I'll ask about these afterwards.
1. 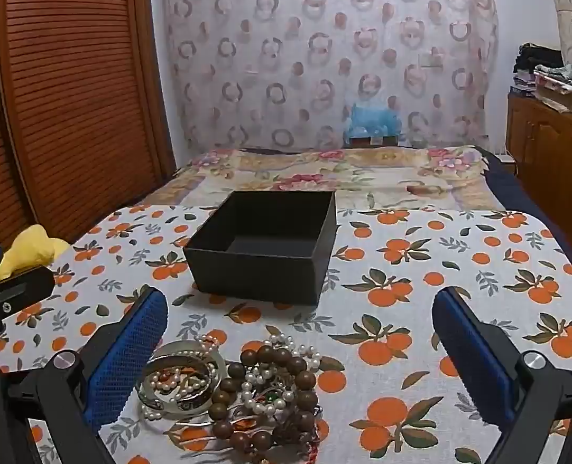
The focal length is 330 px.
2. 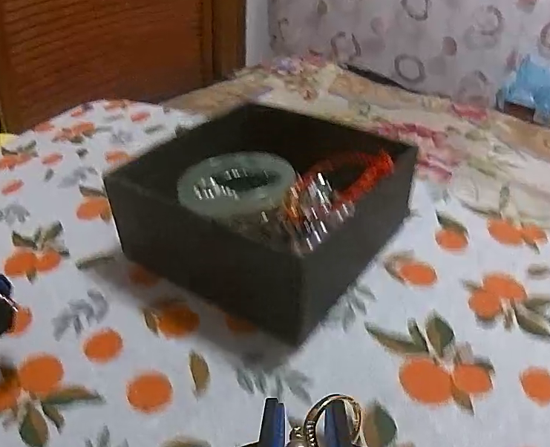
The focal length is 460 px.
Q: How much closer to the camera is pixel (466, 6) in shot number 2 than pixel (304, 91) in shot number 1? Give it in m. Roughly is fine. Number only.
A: 0.3
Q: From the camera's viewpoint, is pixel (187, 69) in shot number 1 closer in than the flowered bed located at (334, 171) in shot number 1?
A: No
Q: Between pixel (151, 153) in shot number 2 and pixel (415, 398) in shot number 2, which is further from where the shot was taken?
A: pixel (151, 153) in shot number 2
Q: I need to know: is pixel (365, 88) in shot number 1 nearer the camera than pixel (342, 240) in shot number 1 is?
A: No
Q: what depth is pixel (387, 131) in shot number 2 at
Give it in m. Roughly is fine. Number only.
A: 1.1
